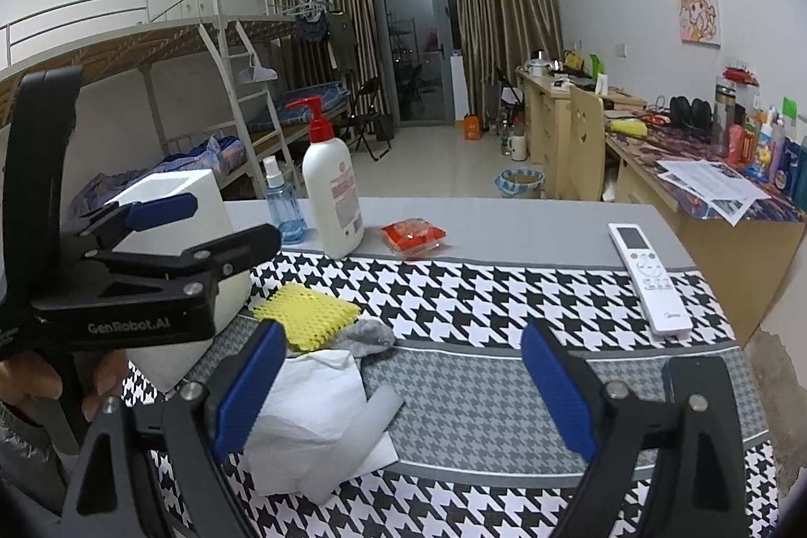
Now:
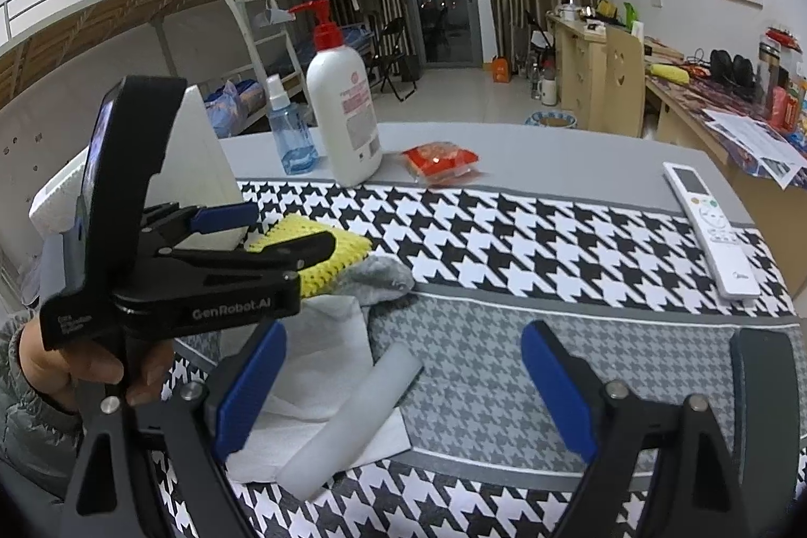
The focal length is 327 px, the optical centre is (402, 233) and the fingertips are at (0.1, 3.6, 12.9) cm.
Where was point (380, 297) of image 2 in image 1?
[369, 351]
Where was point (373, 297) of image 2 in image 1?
[363, 351]
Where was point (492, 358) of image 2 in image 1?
[457, 393]
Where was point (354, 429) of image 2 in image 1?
[355, 448]
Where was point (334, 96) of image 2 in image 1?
[325, 183]
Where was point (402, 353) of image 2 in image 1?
[388, 392]
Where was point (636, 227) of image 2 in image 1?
[579, 284]
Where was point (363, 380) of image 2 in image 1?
[360, 412]
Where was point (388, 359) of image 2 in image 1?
[377, 396]
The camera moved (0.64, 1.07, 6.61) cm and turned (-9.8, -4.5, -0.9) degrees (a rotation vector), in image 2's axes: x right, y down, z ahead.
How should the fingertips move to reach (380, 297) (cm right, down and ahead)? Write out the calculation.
Match in image 1: (369, 351)
Lens distortion: too large to triangulate
Estimated depth ~ 21.1 cm
Right of the camera = (x - centre x) * depth / focal length = (380 - 402) * 21.1 / 327 = -1.4 cm
Down from the camera = (y - centre y) * depth / focal length = (297 - 233) * 21.1 / 327 = 4.1 cm
From the fingertips = (right, down, depth) - fingertips = (-1.4, 4.1, 21.1) - (0.1, 3.6, 12.9) = (-1.5, 0.5, 8.2) cm
Between the fingers? no
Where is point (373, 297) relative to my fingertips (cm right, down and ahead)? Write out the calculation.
Match in image 1: (363, 351)
Lens distortion: too large to triangulate
Estimated depth ~ 21.1 cm
Right of the camera = (x - centre x) * depth / focal length = (373 - 402) * 21.1 / 327 = -1.9 cm
Down from the camera = (y - centre y) * depth / focal length = (297 - 233) * 21.1 / 327 = 4.1 cm
From the fingertips = (right, down, depth) - fingertips = (-1.9, 4.1, 21.1) - (0.1, 3.6, 12.9) = (-2.0, 0.5, 8.2) cm
Between the fingers? no
